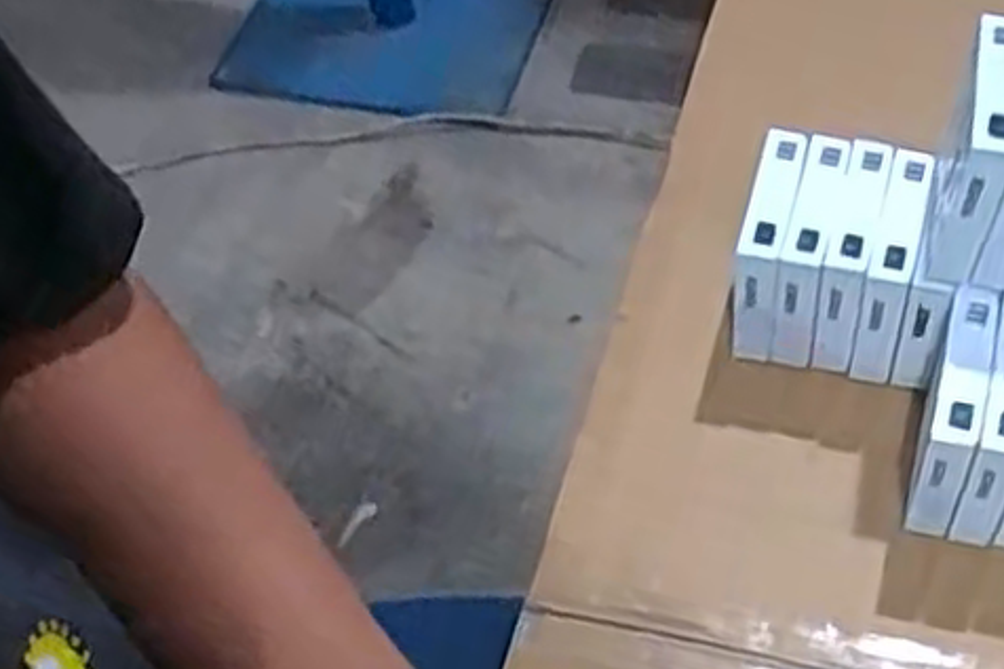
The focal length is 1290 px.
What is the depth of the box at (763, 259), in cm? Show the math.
Edge pixels: (784, 129), (741, 360)
Physical size ≈ 12.3 cm
Size in the image = √((784 − 741)² + (360 − 129)²) = 235 px
Distance from the camera = focal length × physical size ÷ size in the image = 1290 × 12.3 ÷ 235 = 67.5 cm
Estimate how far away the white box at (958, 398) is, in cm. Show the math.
Edge pixels: (980, 289), (928, 535)
Physical size ≈ 12.0 cm
Size in the image = √((980 − 928)² + (535 − 289)²) = 251 px
Distance from the camera = focal length × physical size ÷ size in the image = 1290 × 12.0 ÷ 251 = 61.7 cm
